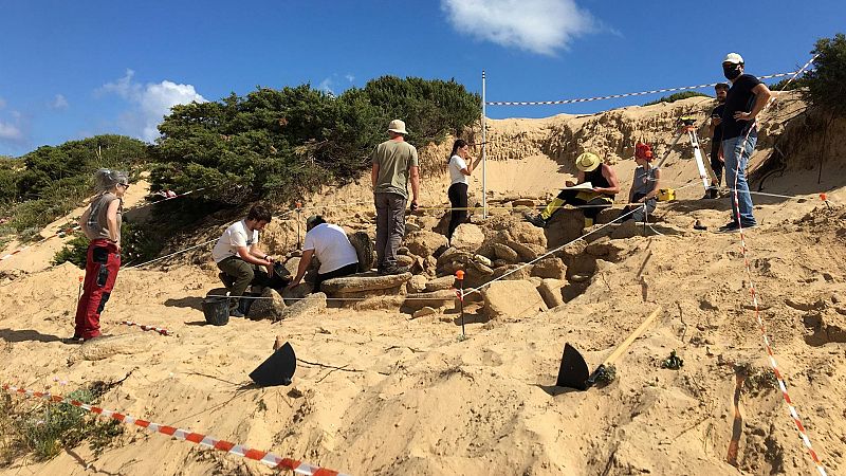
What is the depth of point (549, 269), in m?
5.64
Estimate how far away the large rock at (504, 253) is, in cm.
598.4
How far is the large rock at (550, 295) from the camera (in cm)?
501.6
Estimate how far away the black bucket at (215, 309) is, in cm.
571.9
